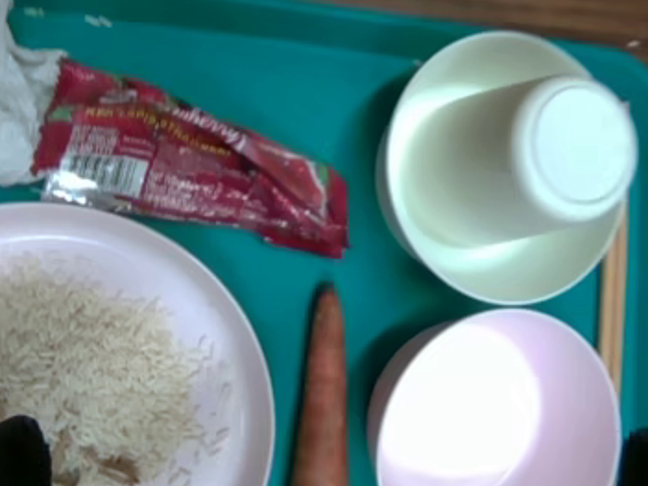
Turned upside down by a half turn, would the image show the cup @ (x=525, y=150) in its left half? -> Yes.
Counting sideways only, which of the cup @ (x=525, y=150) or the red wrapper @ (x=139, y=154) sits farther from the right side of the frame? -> The red wrapper.
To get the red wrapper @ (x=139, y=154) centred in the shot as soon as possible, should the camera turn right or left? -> Left.
